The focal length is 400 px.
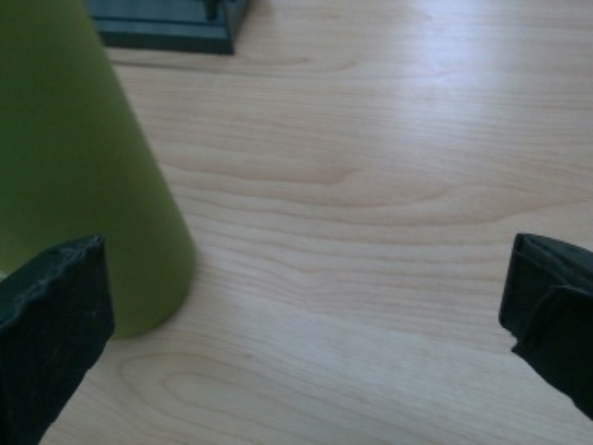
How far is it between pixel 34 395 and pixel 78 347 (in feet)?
0.040

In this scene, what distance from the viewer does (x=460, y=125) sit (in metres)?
0.237

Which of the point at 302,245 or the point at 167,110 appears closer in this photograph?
the point at 302,245

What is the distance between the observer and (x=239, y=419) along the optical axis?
155 millimetres

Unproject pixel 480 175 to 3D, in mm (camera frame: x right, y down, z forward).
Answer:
(96, -25, 216)

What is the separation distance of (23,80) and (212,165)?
5.93 inches

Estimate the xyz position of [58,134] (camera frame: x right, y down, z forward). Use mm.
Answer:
(-57, -21, 93)

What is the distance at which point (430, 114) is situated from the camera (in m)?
0.243

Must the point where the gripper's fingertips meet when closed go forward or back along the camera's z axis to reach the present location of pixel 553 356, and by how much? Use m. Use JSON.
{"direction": "back", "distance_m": 0.037}

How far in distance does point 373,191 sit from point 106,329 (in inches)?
6.27

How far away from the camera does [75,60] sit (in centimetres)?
9.2

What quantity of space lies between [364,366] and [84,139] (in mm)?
131

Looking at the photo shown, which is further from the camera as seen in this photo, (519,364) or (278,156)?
(278,156)

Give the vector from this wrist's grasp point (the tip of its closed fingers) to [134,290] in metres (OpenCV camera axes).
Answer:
(-0.062, 0.019, 0.033)

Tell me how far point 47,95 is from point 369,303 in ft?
0.469

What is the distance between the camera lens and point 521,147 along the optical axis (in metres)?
0.225

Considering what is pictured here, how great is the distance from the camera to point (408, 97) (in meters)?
0.253

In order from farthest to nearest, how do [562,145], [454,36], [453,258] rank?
[454,36] → [562,145] → [453,258]

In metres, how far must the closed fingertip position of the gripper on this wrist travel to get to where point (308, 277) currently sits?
0.078

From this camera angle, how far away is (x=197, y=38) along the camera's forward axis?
28.7 centimetres

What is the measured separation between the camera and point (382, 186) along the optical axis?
8.49 inches

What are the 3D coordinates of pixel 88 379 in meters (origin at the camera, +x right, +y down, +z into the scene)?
(-0.089, 0.067, 0.166)

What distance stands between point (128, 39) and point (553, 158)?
297 millimetres

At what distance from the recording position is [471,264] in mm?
187

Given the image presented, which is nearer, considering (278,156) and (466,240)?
(466,240)

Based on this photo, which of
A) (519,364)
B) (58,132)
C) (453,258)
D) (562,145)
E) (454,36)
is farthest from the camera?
(454,36)

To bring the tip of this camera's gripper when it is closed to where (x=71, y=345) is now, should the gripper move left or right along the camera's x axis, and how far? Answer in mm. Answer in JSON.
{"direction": "left", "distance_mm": 42}
